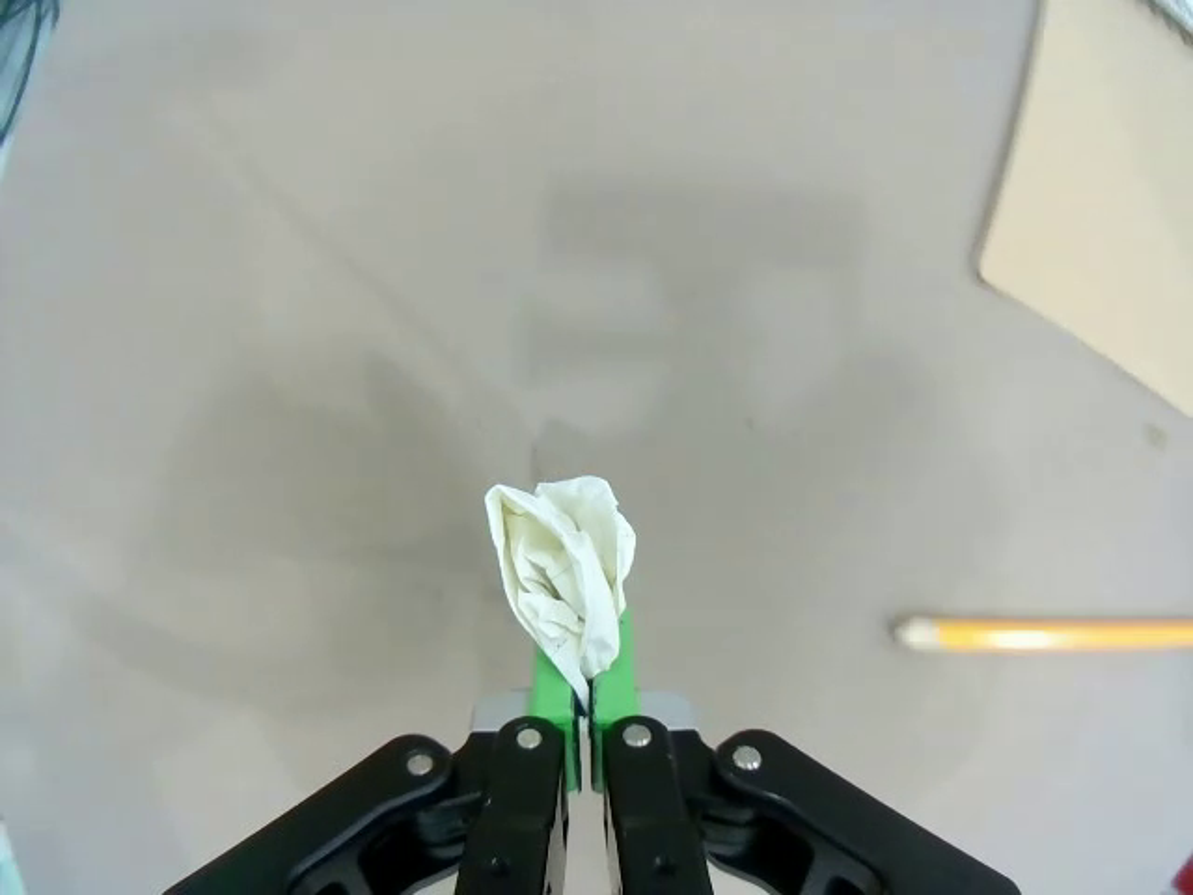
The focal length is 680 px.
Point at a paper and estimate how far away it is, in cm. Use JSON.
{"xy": [565, 541], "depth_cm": 12.3}
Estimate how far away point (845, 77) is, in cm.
15.2
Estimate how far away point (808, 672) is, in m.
0.184
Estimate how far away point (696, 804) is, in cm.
9.0
